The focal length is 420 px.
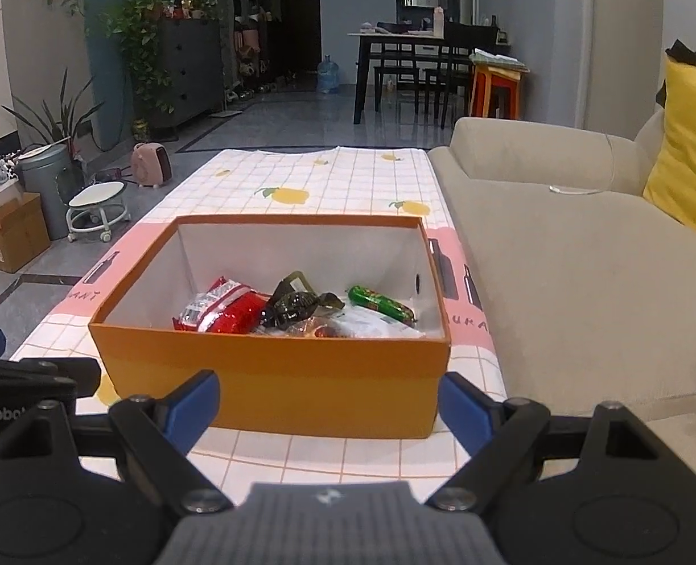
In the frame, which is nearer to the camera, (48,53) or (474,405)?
(474,405)

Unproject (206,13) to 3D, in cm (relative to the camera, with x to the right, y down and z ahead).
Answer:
(-123.5, -239.5, 310.4)

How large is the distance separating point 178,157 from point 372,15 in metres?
3.161

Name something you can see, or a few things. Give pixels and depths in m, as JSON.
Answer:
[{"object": "dark packet", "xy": [296, 301], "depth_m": 0.433}, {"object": "green sausage stick", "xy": [383, 303], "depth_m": 0.467}, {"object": "orange box", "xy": [279, 382], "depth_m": 0.312}, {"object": "red packet", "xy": [232, 310], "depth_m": 0.424}]

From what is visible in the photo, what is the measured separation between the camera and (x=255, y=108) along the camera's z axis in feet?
12.544

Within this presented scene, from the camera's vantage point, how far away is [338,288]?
1.670ft

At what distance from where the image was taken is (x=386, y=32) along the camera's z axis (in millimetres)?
2923

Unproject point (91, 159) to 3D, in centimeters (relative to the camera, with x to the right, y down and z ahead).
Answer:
(-164.3, -79.1, 230.5)

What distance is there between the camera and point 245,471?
1.035 ft

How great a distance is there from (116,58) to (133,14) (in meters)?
0.333

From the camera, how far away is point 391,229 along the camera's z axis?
1.527 feet

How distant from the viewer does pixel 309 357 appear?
296 millimetres

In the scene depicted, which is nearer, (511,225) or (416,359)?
(416,359)

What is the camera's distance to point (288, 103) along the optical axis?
3.942m

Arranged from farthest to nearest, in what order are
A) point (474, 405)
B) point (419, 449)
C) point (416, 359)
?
point (419, 449), point (416, 359), point (474, 405)

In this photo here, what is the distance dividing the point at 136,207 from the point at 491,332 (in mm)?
1793

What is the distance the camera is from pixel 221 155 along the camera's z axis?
1.099 metres

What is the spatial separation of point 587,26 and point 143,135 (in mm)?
3046
